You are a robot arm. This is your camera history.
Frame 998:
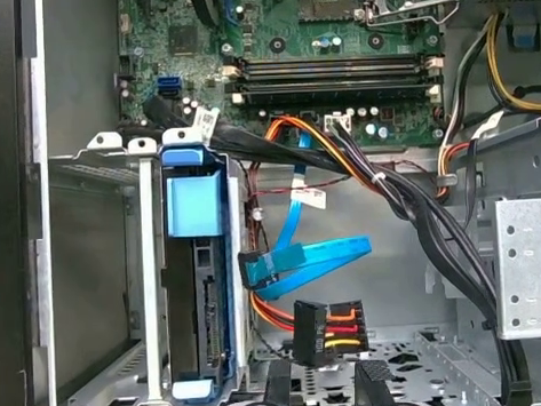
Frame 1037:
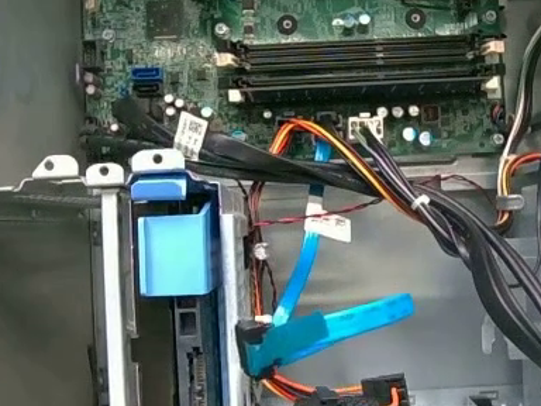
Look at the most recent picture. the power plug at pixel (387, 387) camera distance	189 millimeters
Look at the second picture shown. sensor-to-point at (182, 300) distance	188 millimeters
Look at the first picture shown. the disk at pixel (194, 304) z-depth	205 millimeters
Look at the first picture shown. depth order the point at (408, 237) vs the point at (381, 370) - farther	the point at (408, 237)
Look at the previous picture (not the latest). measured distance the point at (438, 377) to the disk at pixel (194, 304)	155 millimeters
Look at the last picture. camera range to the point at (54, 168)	186 millimeters
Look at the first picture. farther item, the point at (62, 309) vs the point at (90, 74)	the point at (90, 74)
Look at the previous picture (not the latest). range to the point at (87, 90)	285 millimeters
